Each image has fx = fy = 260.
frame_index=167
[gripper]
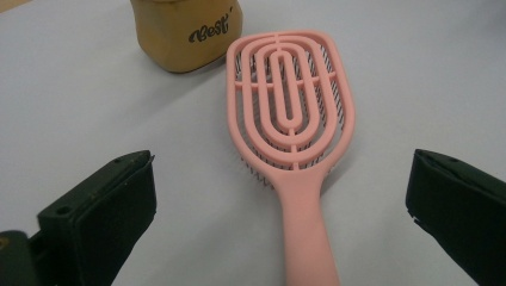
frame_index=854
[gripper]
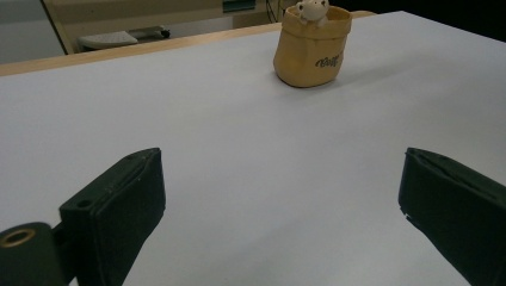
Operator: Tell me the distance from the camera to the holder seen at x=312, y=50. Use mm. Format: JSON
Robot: {"answer_mm": 283}
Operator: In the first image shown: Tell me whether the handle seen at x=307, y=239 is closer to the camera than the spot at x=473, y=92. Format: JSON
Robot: {"answer": true}
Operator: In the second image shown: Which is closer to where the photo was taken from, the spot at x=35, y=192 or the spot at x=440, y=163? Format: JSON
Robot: {"answer": "spot at x=440, y=163"}
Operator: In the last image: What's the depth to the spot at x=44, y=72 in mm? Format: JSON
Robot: {"answer_mm": 322}
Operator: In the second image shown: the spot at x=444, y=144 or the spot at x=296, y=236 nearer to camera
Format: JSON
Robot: {"answer": "spot at x=296, y=236"}
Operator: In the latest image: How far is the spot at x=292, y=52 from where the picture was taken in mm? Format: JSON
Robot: {"answer_mm": 294}
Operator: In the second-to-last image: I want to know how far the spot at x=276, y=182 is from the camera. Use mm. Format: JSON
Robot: {"answer_mm": 140}
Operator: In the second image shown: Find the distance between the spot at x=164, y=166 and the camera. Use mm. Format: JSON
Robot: {"answer_mm": 211}
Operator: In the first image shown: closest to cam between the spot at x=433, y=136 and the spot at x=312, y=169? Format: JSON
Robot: {"answer": "spot at x=312, y=169"}
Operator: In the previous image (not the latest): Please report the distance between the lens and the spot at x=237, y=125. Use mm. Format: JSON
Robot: {"answer_mm": 153}
